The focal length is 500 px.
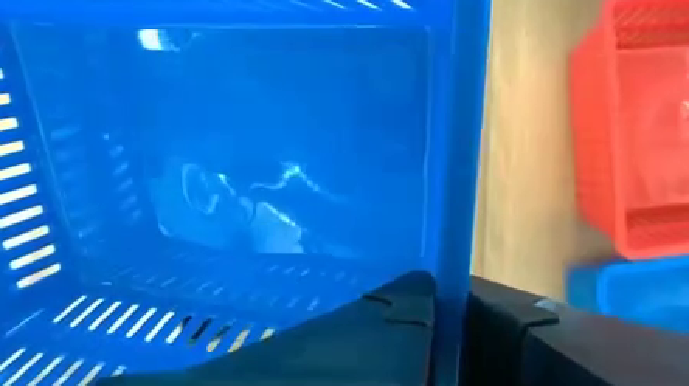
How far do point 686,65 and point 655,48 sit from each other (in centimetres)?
2.0

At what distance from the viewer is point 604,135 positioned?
216 mm

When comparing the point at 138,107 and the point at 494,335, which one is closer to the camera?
the point at 494,335

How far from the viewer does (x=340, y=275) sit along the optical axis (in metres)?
0.169

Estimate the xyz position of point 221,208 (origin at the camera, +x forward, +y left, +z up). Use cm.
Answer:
(18.5, 4.4, -0.6)

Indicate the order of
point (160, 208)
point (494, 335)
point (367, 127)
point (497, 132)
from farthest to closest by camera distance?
point (497, 132), point (160, 208), point (367, 127), point (494, 335)

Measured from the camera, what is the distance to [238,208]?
0.601 feet

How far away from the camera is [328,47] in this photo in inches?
6.05

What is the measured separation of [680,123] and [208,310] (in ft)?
0.854

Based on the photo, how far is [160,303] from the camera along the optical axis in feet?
0.590

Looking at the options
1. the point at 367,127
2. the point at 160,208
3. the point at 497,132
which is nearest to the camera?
the point at 367,127

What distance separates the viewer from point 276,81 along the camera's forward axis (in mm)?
164

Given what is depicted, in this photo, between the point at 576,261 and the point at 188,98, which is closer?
the point at 188,98

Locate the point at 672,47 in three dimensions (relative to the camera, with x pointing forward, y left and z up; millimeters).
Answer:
(260, -178, 79)

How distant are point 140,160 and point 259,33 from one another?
0.220 ft

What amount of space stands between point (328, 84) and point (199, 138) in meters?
0.052

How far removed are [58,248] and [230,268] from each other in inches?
2.55

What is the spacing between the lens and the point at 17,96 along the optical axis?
0.602 ft

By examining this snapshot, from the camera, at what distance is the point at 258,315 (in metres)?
0.170

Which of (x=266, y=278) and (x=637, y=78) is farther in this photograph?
(x=637, y=78)

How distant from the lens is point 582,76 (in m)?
0.237

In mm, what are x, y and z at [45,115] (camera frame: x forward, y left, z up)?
(189, 106, 27)

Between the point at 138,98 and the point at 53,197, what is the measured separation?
51 millimetres
